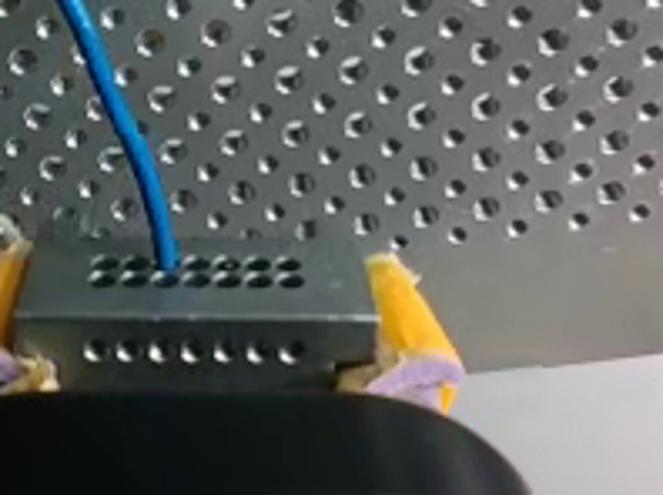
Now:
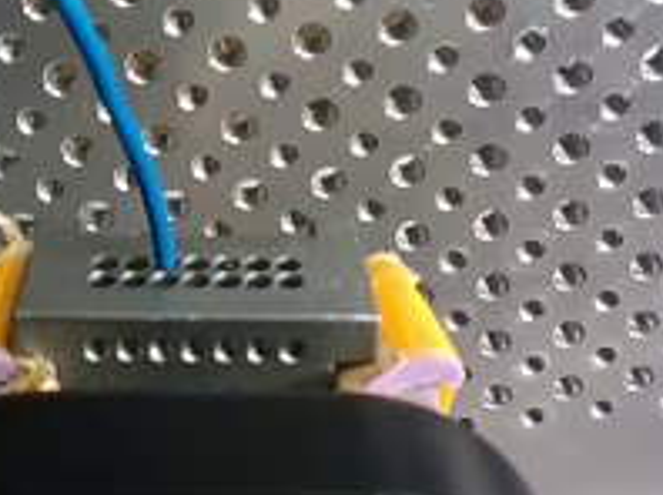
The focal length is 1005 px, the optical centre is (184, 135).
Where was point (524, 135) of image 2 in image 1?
out of view
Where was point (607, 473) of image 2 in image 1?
[640, 273]
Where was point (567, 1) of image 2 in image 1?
out of view
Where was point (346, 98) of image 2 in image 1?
out of view
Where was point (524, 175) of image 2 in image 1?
out of view
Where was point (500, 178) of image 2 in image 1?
out of view
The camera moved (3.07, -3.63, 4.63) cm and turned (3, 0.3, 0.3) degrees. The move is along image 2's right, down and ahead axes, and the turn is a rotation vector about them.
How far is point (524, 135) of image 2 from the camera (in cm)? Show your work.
Same point in image 1: out of view, so can't triangulate
Estimated depth ≈ 24.9 cm
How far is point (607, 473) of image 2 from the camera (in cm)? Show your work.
Same point in image 1: (640, 273)
Lens distortion: small
Corrected for the turn = (640, 273) rotated by (-3, -0.3, -0.3) degrees = (638, 324)
Disparity in y = 324 - 473 = -149 px
Pixels from centre = 324 - 135 = 189 px
Depth = (focal length * move down - pixels from centre * move ahead) / disparity = (1005 * (-3.63) - 189 * 4.63) / (-149) = (-3648.15 - 875.07) / (-149) = -4523.22 / (-149) = 30.4 cm
